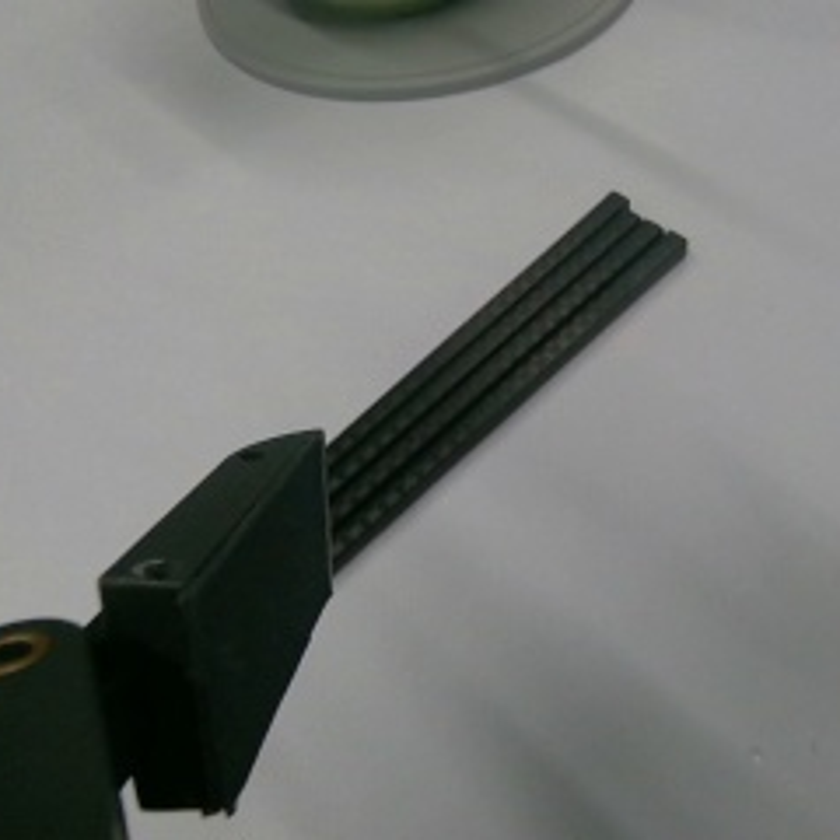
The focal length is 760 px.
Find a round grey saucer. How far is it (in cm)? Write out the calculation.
Location: (463, 47)
Endpoints: (222, 50), (572, 50)
Size in the image = 572 - 222 = 350 px
Actual size ≈ 11.5 cm
Distance = focal length * actual size / size in the image = 760 * 11.5 / 350 = 25.0 cm
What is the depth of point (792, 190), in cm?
20.3
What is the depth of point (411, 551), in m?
0.155
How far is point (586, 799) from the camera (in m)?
0.130
